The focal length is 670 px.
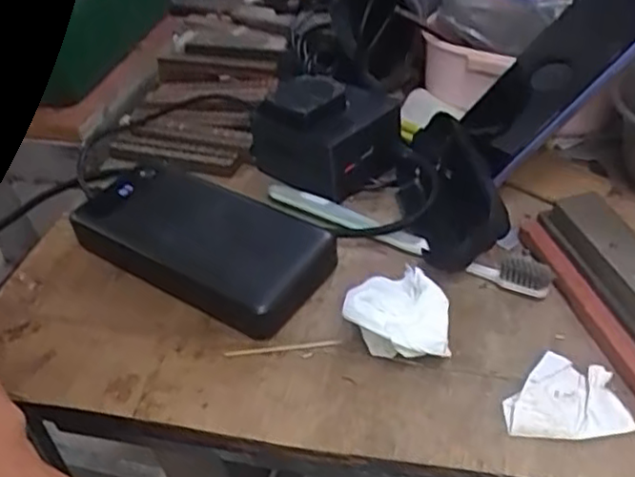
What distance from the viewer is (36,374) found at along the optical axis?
345mm

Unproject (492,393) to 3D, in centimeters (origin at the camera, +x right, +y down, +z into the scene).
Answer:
(8.3, 7.3, 32.0)

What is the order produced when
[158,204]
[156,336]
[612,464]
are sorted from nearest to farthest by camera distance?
[612,464]
[156,336]
[158,204]

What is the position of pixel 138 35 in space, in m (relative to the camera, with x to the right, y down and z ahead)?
(-0.194, -0.220, 0.733)

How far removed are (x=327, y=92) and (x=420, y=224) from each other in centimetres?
11.1

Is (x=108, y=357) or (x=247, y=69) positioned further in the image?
(x=247, y=69)

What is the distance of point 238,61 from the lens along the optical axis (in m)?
0.563

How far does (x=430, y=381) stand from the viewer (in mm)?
331

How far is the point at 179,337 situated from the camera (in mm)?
359

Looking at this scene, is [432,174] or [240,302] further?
[432,174]

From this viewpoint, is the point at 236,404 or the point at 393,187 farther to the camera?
the point at 393,187

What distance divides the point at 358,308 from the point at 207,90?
0.942ft

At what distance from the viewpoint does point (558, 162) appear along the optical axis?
46.5 cm

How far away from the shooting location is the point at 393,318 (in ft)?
1.103

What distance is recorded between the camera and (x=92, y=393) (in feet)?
1.100

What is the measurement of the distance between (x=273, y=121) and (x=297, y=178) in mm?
41

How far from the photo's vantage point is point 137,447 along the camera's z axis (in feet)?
1.280

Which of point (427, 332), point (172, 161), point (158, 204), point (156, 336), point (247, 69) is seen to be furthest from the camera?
point (247, 69)

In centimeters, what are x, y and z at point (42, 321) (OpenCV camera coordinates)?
(-15.5, 4.7, 37.9)

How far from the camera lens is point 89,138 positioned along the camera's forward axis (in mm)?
626

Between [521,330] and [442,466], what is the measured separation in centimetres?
9.2

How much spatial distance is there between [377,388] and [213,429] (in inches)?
3.17

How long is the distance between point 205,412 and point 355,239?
0.139m
